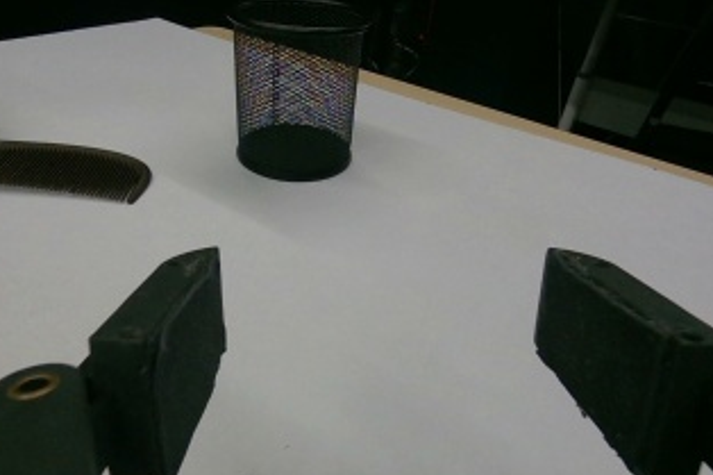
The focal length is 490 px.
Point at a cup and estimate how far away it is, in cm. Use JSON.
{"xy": [300, 35], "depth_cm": 27.3}
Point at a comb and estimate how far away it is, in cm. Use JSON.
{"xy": [71, 169], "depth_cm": 30.9}
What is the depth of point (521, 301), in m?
0.253
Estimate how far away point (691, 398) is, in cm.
7.0
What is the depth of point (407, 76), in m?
2.036
